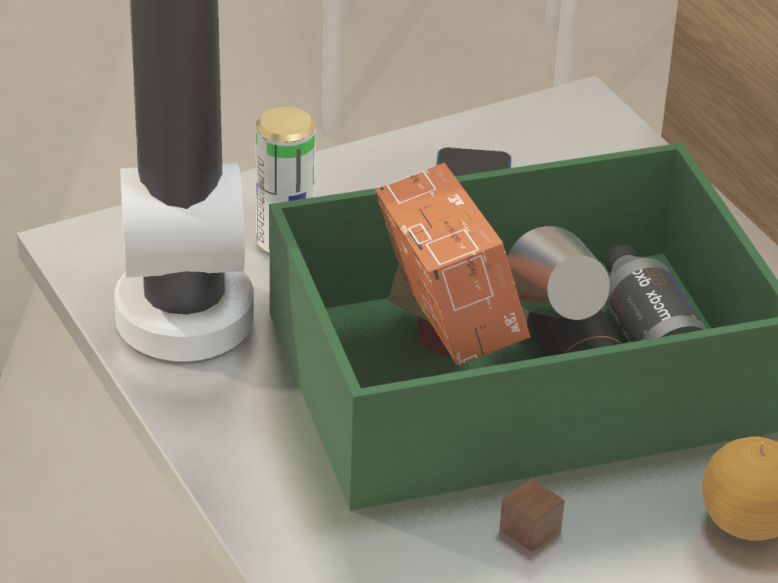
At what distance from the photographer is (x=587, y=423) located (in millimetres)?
1868

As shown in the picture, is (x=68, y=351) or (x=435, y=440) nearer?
(x=435, y=440)

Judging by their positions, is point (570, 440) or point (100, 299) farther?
point (100, 299)

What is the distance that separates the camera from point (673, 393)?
1.88 meters

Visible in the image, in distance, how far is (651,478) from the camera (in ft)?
6.20

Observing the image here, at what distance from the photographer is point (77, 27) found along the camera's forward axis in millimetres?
4107

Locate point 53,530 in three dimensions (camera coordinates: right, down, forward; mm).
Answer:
(-450, 322, 3107)

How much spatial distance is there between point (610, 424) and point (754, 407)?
12.9 cm

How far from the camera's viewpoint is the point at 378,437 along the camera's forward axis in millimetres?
1810

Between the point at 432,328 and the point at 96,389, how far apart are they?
143.0 centimetres

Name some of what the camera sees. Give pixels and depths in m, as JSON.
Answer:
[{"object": "cup", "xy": [557, 274], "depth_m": 1.860}, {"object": "can", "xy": [283, 162], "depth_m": 2.041}]

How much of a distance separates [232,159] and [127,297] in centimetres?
181.6

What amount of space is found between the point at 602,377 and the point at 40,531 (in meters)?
1.44

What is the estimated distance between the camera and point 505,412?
6.015ft

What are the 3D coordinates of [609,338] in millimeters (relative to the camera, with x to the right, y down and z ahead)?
(183, 40, 1928)

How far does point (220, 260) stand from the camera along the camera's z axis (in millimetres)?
1942

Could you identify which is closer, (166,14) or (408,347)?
(166,14)

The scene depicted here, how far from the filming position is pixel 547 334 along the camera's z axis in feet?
6.41
